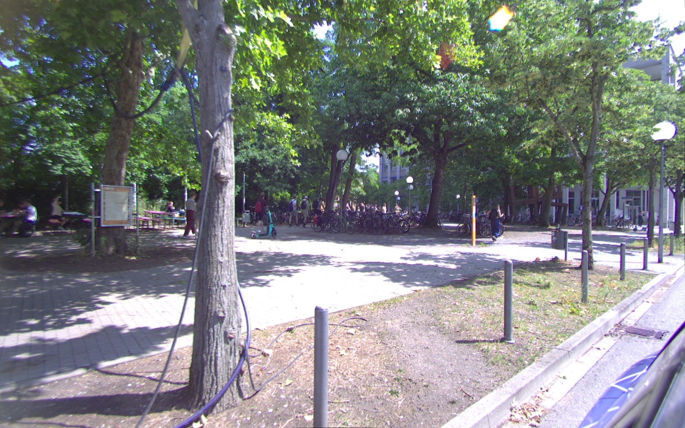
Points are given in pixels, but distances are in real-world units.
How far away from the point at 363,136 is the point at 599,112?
11.1m

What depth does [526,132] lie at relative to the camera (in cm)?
1439

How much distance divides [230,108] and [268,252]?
734 cm

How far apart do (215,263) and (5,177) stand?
1903 centimetres

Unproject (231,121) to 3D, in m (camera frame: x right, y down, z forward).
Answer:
(-0.74, -0.59, 2.45)

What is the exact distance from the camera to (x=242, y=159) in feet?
74.9

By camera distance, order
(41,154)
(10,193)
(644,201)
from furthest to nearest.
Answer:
(644,201) → (10,193) → (41,154)

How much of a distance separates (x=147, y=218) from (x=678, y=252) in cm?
2276

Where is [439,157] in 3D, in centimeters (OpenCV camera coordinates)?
(604, -298, 2100)

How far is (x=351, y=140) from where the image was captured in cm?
2030

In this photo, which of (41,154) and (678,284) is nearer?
(678,284)

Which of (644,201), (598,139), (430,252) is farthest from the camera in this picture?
(644,201)

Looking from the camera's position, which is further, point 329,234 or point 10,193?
point 10,193

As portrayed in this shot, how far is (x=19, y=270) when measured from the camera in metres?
6.47

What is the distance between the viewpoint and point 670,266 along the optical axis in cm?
972

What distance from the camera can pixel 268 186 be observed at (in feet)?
76.5

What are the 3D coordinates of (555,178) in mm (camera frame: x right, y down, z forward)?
(16361, -2294, 26602)

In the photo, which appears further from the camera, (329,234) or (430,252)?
(329,234)

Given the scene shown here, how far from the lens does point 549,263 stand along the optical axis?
29.1 ft

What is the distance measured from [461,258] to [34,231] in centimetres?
1620

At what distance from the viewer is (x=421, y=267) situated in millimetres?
7887

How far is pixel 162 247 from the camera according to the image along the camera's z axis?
10.3 m

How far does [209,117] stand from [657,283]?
29.1 feet
